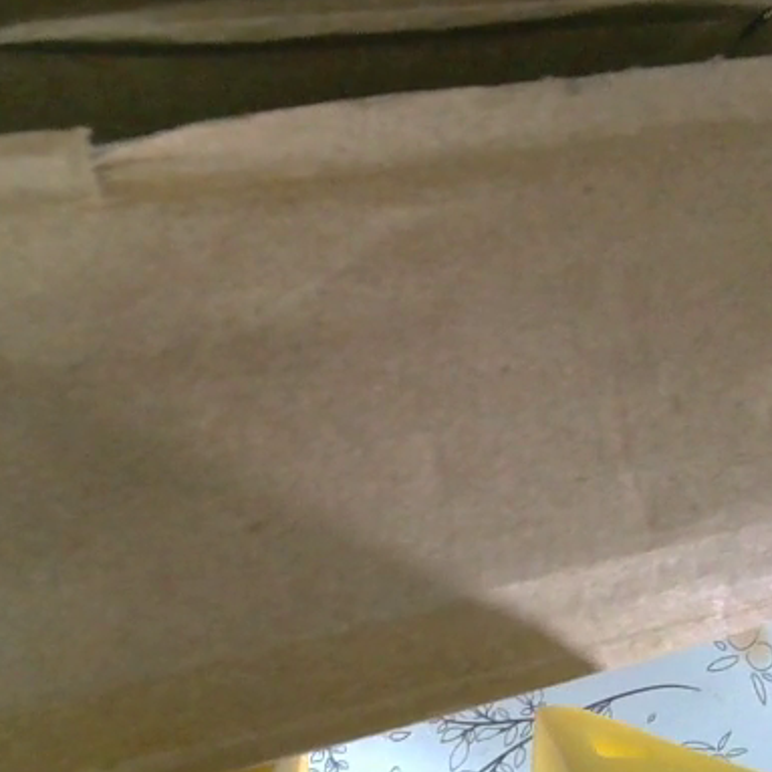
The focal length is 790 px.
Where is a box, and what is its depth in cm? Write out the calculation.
Pixel: (363, 381)
Endpoints: (332, 106), (395, 726)
Size in pixels = √((395 - 332)² + (726 - 106)²) = 623 px
Actual size ≈ 4.8 cm
Distance = focal length × actual size / size in pixels = 790 × 4.8 / 623 = 6.1 cm
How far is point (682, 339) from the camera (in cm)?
6.5
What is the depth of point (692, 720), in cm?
23.6
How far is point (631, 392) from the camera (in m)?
0.06
